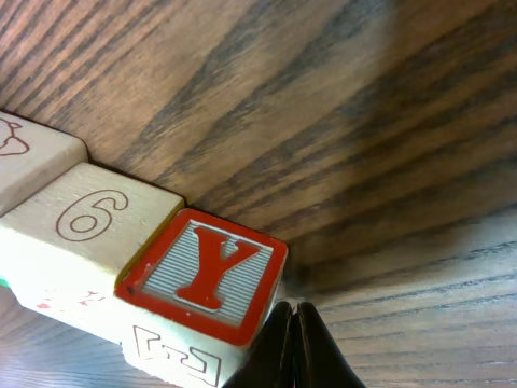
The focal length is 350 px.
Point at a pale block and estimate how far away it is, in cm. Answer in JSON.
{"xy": [69, 240], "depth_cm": 7.6}
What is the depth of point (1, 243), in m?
0.077
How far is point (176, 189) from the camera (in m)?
0.091
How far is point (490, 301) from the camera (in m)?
0.077
